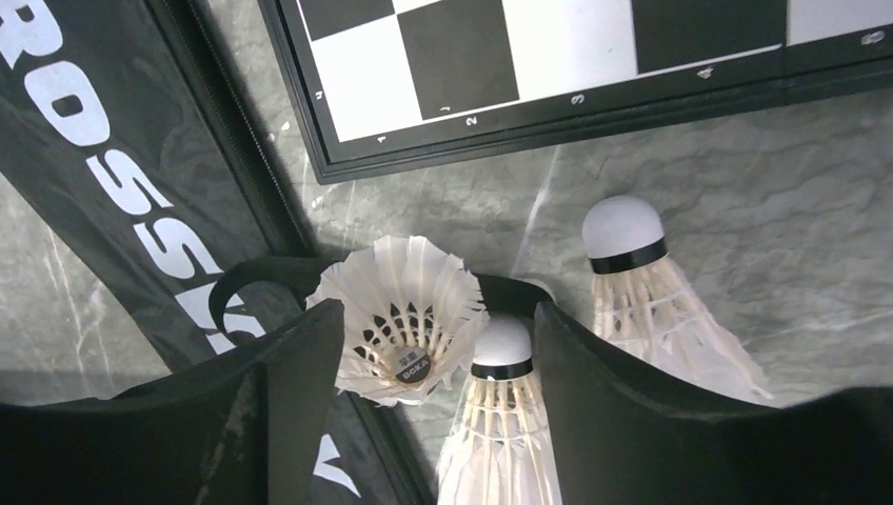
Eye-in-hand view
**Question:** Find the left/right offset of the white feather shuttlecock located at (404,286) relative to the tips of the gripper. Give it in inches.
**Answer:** Left by 0.6 inches

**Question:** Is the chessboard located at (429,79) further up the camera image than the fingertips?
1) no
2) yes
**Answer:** 2

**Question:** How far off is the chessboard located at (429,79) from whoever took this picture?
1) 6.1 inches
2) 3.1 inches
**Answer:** 1

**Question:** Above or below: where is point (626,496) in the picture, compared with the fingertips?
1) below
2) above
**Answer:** 1

